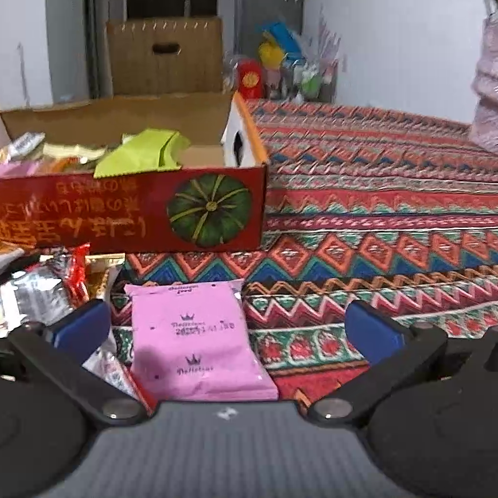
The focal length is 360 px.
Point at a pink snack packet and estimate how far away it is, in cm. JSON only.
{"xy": [196, 340], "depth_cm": 17.5}
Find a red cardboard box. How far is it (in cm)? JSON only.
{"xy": [82, 207], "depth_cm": 23.6}
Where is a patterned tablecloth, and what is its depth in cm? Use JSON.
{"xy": [398, 207], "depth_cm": 33.0}
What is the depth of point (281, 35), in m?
2.37
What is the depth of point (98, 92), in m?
3.58
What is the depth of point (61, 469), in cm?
3.8
